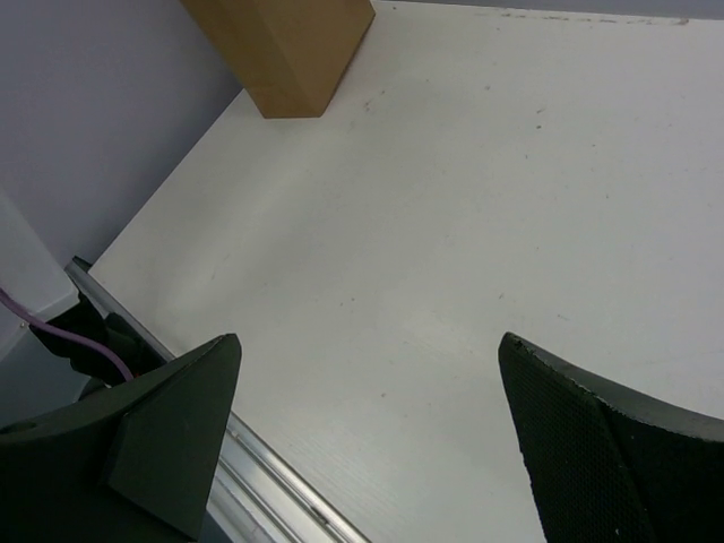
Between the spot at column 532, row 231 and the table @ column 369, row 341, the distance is 0.214 m.
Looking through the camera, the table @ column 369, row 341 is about 0.494 m away.
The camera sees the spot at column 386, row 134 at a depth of 0.634 m.
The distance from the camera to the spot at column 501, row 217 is 0.503 m.
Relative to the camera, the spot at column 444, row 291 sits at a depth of 0.488 m.
